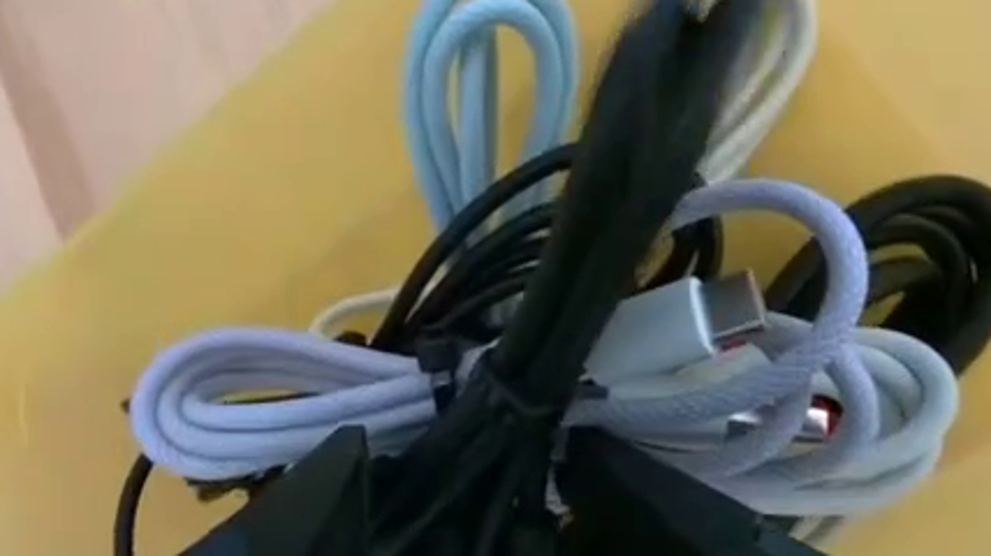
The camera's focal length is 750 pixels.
Input: if the hand moves 0.1 meters straight ahead, does it still fall short of the yellow bin at [969, 91]
a) Yes b) No
Output: b)
Input: teleop check: sideways distance from claw to the yellow bin at [969, 91]?
a) 0.094 meters to the right b) 0.094 meters to the left
Output: a)
Input: Estimate the vertical offset, in the tool frame, from the end-effector axis to the yellow bin at [969, 91].
a) 0.048 meters down b) 0.048 meters up
Output: b)
